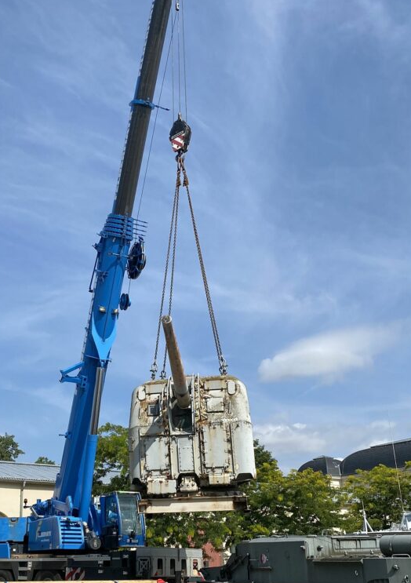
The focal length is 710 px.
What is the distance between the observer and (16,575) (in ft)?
54.6

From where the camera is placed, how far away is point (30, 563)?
1657 centimetres

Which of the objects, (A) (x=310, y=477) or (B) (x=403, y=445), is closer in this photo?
(A) (x=310, y=477)

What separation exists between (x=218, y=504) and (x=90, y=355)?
4.89 m

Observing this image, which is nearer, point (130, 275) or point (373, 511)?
point (130, 275)

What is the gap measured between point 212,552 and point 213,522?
5784 millimetres

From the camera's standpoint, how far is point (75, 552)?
16.7 meters

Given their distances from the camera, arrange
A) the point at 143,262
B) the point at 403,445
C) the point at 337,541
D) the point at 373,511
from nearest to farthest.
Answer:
the point at 337,541 < the point at 143,262 < the point at 373,511 < the point at 403,445

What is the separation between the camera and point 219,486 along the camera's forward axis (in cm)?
1626

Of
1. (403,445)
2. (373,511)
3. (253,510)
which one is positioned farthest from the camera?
(403,445)

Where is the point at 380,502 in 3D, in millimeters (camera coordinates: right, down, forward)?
(8639, 10402, 34792)

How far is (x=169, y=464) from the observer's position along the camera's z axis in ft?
53.6

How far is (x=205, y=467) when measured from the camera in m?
16.2

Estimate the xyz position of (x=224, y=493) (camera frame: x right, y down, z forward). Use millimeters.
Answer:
(448, 4706, 16441)

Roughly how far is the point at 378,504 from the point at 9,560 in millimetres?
22706

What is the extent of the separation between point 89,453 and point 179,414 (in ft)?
7.83

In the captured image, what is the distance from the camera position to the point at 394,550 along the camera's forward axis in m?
13.4

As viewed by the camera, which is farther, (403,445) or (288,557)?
(403,445)

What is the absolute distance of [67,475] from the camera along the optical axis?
17232 millimetres

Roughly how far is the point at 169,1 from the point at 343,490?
24135 mm

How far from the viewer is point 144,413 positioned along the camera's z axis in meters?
17.0

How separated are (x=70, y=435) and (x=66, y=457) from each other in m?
0.53

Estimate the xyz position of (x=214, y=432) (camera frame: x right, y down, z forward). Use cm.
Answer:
(21, 329, 1642)
